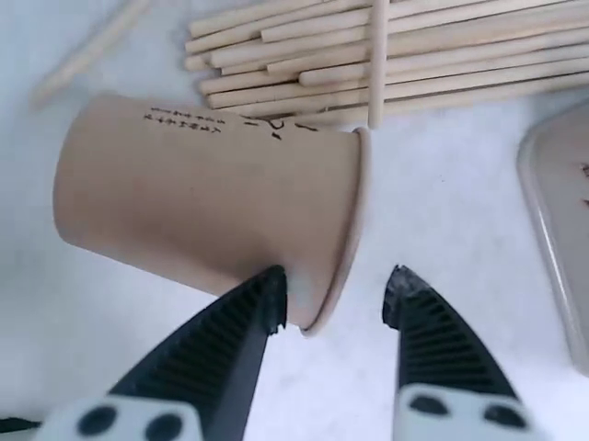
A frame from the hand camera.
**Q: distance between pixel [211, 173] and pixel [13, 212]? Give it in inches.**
I'd say 3.5 inches.

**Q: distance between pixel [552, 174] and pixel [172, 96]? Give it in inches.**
I'd say 6.4 inches.

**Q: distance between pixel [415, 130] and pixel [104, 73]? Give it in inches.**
I'd say 5.0 inches.

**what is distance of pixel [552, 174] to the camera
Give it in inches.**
It's roughly 7.1 inches from the lens.

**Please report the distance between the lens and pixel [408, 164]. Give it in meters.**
It's roughly 0.185 meters from the lens.

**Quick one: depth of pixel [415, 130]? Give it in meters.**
It's about 0.182 meters away.

